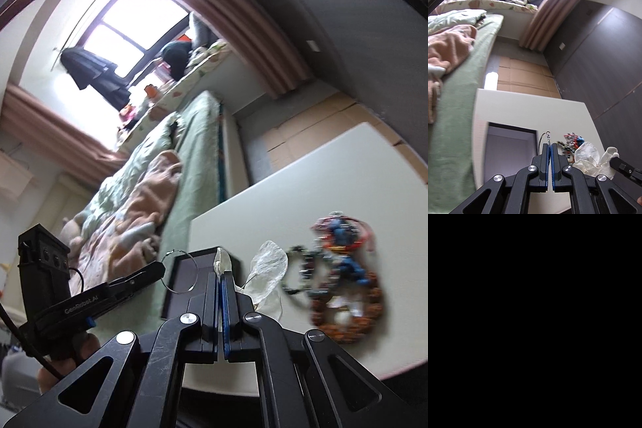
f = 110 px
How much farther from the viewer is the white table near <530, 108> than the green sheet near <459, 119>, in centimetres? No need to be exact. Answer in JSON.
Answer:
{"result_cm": 11}
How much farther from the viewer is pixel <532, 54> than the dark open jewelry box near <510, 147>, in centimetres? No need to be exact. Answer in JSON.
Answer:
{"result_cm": 131}
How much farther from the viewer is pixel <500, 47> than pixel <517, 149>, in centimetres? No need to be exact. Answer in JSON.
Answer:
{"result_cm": 110}
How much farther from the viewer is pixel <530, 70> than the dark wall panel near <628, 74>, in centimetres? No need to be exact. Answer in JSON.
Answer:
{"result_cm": 75}
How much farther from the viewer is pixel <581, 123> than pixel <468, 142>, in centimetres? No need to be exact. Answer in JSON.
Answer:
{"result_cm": 18}
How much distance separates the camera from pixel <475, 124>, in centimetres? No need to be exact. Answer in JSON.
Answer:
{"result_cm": 23}
